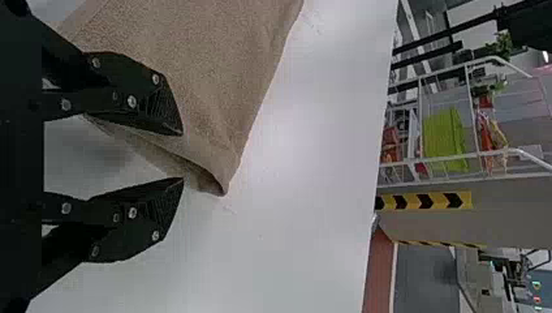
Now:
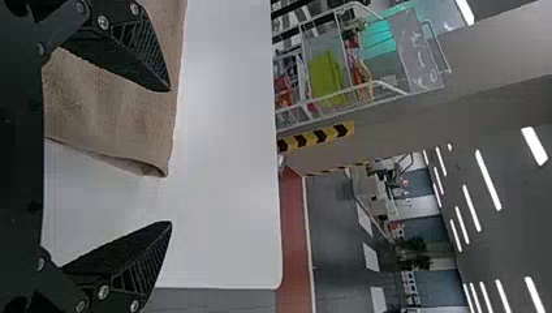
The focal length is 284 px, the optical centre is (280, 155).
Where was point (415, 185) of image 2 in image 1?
[551, 292]
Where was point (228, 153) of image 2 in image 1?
[311, 207]
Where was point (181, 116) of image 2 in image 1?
[261, 151]
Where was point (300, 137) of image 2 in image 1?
[399, 198]
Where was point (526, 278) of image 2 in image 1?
out of view
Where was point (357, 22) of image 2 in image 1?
[493, 79]
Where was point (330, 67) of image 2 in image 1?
[451, 125]
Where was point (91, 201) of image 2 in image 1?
hidden
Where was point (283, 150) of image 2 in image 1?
[378, 208]
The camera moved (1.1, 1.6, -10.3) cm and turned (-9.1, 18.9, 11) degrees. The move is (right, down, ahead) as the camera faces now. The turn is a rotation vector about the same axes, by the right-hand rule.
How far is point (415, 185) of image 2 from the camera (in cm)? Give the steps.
Same point in image 1: (551, 292)
Lens distortion: small
With the camera's turn undone = (551, 292) rotated by (9.1, -18.9, -11) degrees = (416, 186)
Shift in x = 416 − 415 = 1 px, too small to triangulate
Estimated depth ≈ 1335.4 cm
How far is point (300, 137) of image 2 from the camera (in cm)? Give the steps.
Same point in image 1: (399, 198)
Lens distortion: small
With the camera's turn undone = (399, 198) rotated by (9.1, -18.9, -11) degrees = (300, 138)
Shift in y = 138 − 137 = 1 px, too small to triangulate
Estimated depth ≈ 259.4 cm
